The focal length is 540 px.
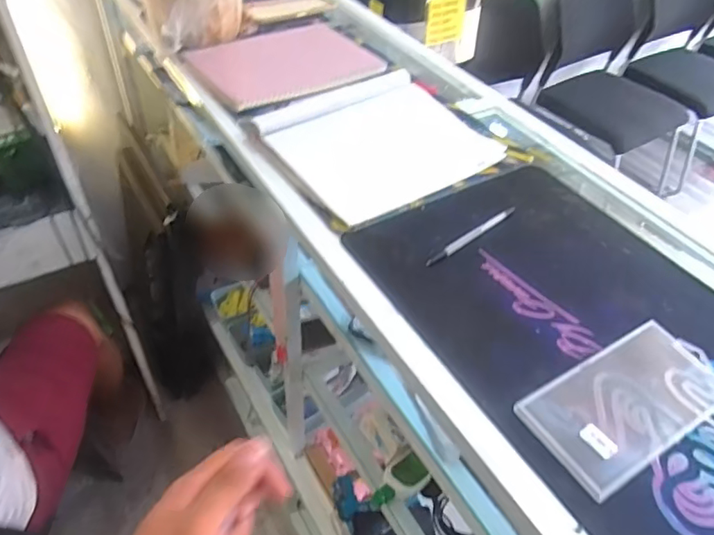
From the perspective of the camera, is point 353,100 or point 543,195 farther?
point 353,100

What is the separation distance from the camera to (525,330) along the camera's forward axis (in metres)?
0.505

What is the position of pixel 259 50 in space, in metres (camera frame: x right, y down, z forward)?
(-0.170, -0.379, 0.948)

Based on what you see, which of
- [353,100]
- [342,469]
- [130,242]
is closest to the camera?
[353,100]

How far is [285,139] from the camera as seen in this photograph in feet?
2.241

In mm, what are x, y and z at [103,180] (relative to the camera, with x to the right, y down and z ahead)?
(-705, -242, 1513)

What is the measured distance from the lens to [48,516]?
3.312ft

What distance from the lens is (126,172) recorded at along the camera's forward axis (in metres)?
1.421

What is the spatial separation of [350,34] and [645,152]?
1.897 m

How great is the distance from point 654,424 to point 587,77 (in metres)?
2.288

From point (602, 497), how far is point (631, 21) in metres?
2.349

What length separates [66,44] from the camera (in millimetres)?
1300

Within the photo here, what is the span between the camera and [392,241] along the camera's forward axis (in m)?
0.581

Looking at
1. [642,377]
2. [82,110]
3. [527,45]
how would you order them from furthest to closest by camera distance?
[527,45] > [82,110] > [642,377]

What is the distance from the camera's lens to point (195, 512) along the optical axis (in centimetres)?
31.3

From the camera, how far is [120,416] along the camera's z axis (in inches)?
59.97

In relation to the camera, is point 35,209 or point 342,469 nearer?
point 35,209

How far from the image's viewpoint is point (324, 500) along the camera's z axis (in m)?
1.171

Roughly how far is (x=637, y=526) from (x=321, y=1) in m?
1.002

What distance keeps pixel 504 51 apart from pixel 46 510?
6.662 ft

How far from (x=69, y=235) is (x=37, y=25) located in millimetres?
548

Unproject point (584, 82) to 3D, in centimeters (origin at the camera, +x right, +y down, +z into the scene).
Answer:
(99.4, -80.8, 238.0)

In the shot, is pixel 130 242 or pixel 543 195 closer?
pixel 543 195
